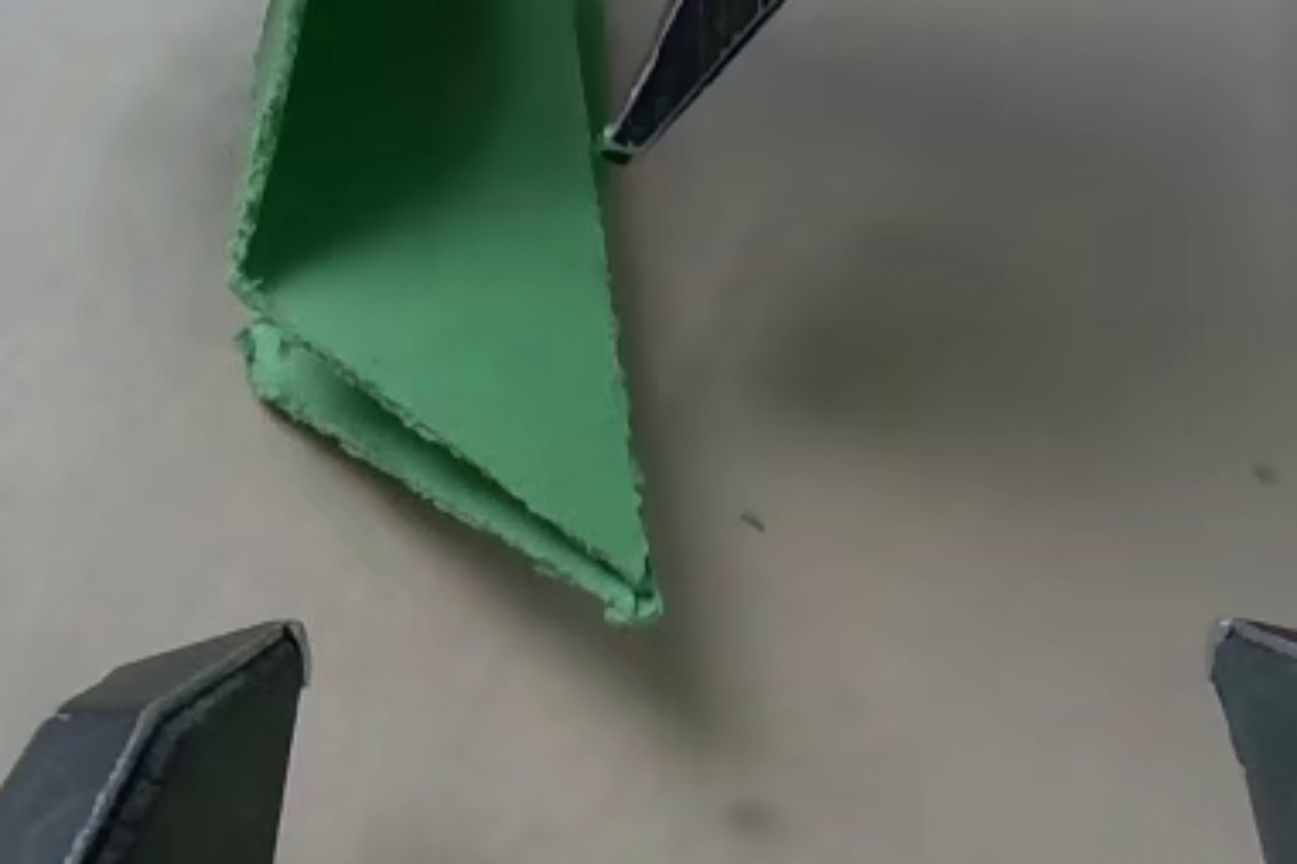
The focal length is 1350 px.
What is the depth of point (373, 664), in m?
0.127
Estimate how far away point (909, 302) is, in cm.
17.0
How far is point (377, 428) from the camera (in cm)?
13.2
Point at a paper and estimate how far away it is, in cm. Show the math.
Location: (438, 213)
Opposite edges: (235, 216), (602, 186)
Apparent size = sqrt((602 - 235)**2 + (216 - 186)**2) = 368 px
Actual size ~ 3.9 cm
Distance from the camera = focal length * actual size / apparent size = 1350 * 3.9 / 368 = 14.3 cm
